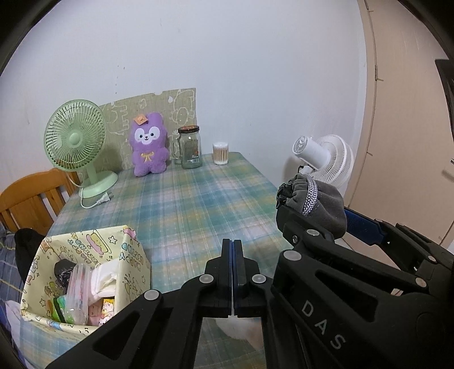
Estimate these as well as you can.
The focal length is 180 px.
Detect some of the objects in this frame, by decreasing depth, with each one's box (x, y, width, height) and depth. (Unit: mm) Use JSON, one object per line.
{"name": "white electric fan", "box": [293, 135, 61, 53], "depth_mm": 649}
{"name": "cotton swab container", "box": [213, 142, 15, 23], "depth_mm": 584}
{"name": "glass jar", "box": [178, 125, 24, 44], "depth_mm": 541}
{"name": "purple plush toy", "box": [129, 113, 41, 64], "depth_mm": 514}

